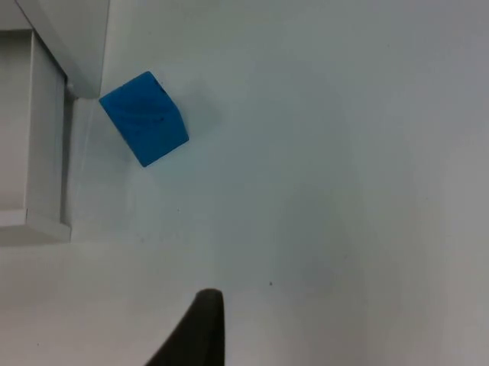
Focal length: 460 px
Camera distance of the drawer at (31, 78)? 357mm.
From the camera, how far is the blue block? 380mm.
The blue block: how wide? 49mm.
